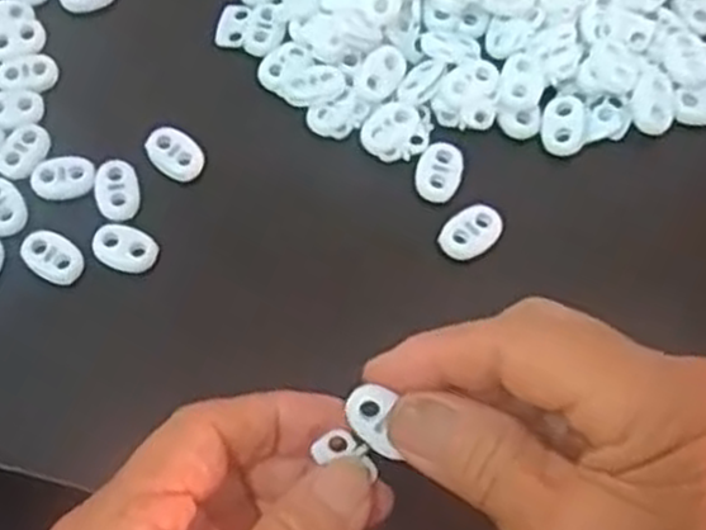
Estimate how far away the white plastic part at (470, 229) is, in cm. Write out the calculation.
Opposite edges: (443, 253), (498, 213)
Real size ≈ 2.3 cm
Apparent size = √((498 − 443)² + (253 − 213)²) = 68 px
Focal length ≈ 950 px
Depth = focal length × real size ÷ apparent size = 950 × 2.3 ÷ 68 = 32.1 cm
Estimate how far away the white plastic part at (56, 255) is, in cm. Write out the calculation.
Opposite edges: (23, 240), (81, 275)
Real size ≈ 2.3 cm
Apparent size = √((81 − 23)² + (275 − 240)²) = 68 px
Depth = focal length × real size ÷ apparent size = 950 × 2.3 ÷ 68 = 32.1 cm
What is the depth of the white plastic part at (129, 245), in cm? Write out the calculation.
Opposite edges: (91, 249), (159, 249)
Real size ≈ 2.3 cm
Apparent size = 159 − 91 = 68 px
Depth = focal length × real size ÷ apparent size = 950 × 2.3 ÷ 68 = 32.1 cm
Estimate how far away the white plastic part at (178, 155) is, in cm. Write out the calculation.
Opposite edges: (150, 134), (200, 176)
Real size ≈ 2.3 cm
Apparent size = √((200 − 150)² + (176 − 134)²) = 65 px
Depth = focal length × real size ÷ apparent size = 950 × 2.3 ÷ 65 = 33.6 cm
